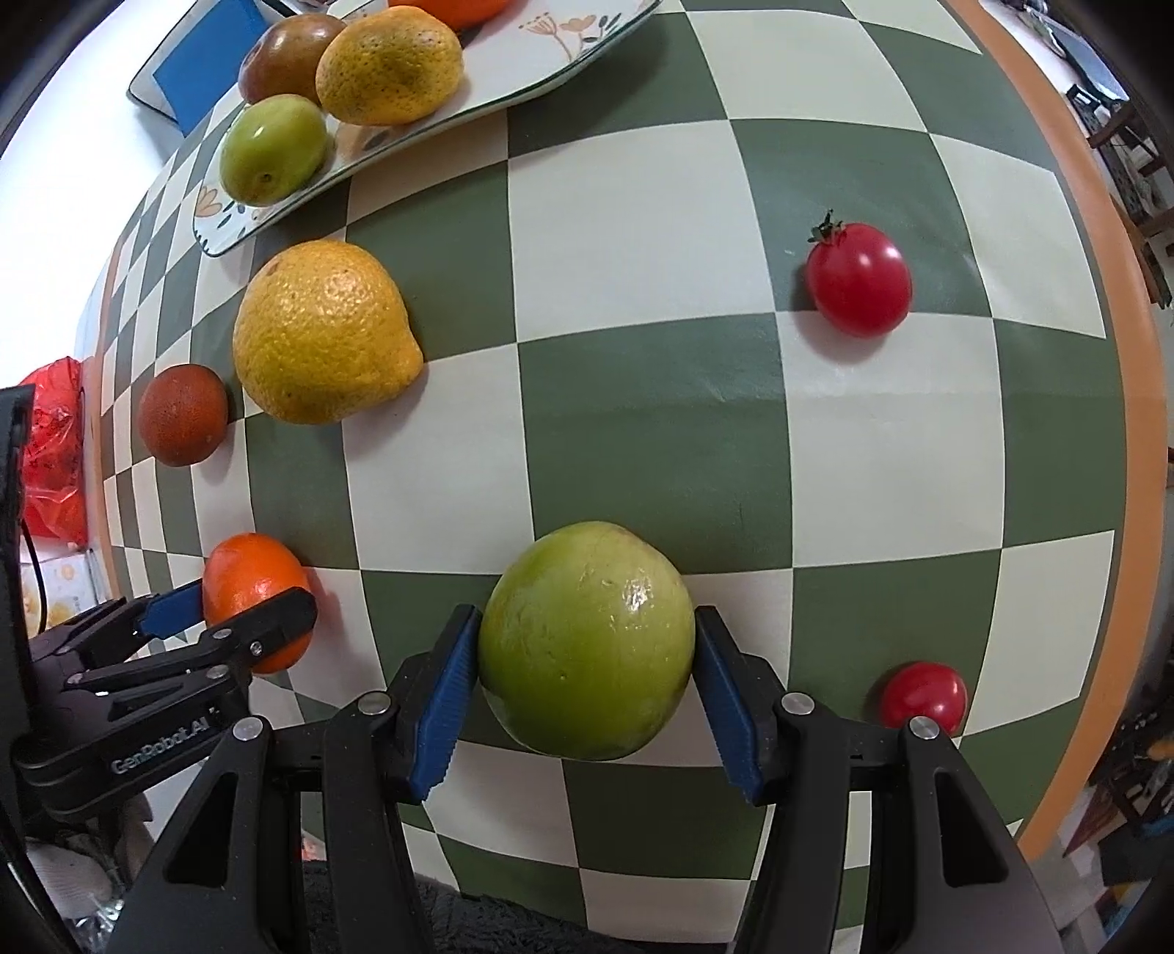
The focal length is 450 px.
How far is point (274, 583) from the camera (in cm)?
14.0
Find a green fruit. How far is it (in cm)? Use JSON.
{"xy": [585, 643], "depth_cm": 8.9}
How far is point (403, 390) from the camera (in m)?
0.140
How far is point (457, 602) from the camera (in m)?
0.155
